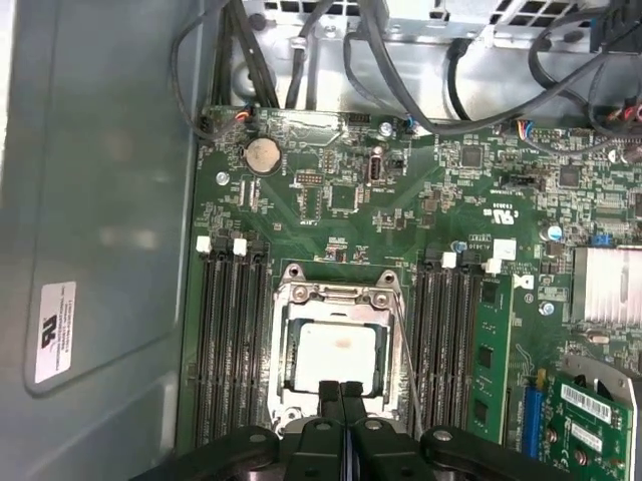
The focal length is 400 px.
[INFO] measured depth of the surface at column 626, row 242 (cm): 23
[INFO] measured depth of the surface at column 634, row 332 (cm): 23
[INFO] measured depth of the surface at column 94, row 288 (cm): 15
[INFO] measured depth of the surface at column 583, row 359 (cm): 19
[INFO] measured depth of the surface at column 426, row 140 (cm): 23
